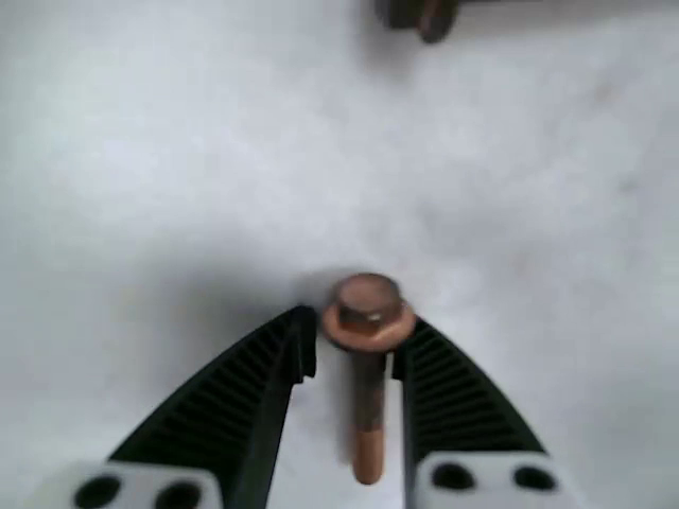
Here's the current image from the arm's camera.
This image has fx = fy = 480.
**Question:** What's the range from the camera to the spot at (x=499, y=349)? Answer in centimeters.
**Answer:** roughly 13.1 cm

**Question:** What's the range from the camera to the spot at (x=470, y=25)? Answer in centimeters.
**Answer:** roughly 9.1 cm

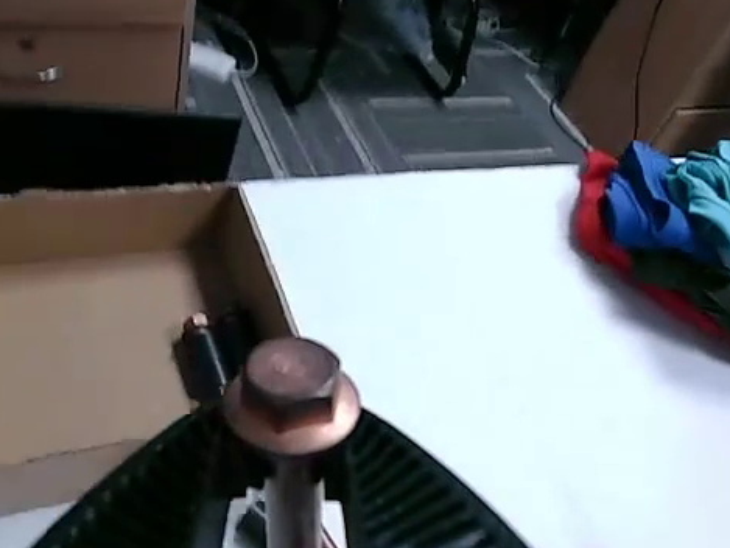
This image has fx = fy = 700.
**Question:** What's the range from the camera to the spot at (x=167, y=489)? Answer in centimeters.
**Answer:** roughly 10.0 cm

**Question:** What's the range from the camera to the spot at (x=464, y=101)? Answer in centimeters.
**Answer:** roughly 208.6 cm

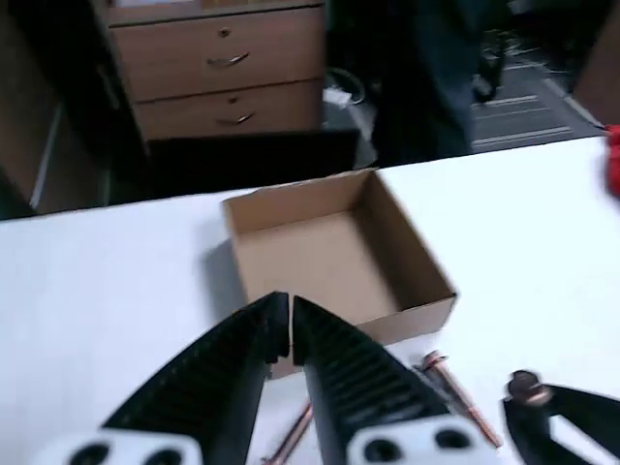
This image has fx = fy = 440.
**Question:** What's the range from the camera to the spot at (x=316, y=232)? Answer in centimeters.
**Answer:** roughly 42.3 cm

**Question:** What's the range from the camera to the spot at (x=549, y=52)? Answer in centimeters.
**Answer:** roughly 224.9 cm

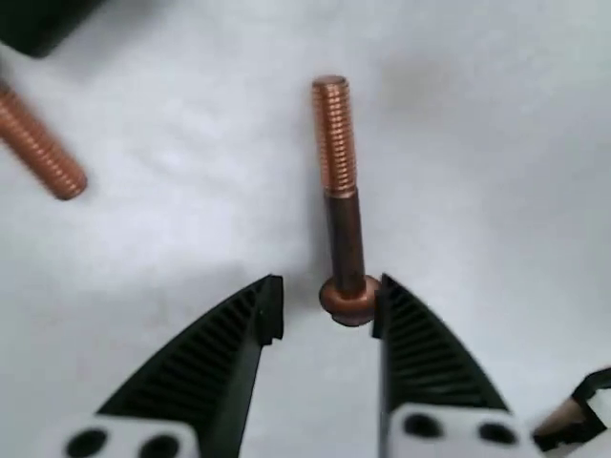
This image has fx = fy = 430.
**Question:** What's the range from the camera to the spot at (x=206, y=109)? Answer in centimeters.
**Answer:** roughly 11.1 cm

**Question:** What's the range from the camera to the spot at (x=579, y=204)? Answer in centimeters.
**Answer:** roughly 15.3 cm

